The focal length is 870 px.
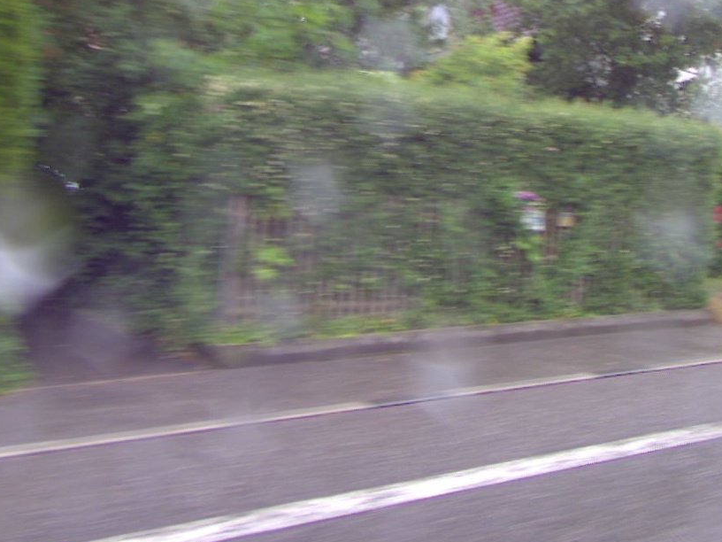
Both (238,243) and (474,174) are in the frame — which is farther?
(474,174)

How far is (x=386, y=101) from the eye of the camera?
26.1 ft

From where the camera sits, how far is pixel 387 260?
26.9ft

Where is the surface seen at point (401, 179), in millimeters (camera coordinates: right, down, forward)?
(371, -835, 8219)

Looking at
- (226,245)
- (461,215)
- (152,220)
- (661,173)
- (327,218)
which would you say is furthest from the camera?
(661,173)

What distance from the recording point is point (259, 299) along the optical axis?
24.5ft

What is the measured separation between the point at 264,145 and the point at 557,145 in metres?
3.42

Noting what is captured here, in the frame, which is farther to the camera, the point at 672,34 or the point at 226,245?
the point at 672,34

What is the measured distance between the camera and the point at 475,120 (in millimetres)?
8605

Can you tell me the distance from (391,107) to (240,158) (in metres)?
1.62

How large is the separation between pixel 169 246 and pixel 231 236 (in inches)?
46.6

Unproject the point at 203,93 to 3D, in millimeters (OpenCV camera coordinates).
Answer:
(-1361, -1468, 7340)

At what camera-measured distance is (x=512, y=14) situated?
18785 millimetres

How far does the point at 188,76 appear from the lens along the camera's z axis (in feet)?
25.4

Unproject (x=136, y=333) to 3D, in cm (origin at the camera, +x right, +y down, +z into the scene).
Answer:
(-216, 58, 830)

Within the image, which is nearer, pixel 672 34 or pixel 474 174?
pixel 474 174

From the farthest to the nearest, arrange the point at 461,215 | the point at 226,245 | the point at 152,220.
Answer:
the point at 461,215, the point at 152,220, the point at 226,245

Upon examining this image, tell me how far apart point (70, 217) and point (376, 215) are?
4.56 meters

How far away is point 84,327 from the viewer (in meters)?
9.23

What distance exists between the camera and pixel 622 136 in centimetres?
977

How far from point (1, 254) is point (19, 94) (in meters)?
1.34

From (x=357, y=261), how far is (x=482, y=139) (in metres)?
1.84

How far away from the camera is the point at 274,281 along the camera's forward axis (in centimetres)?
792
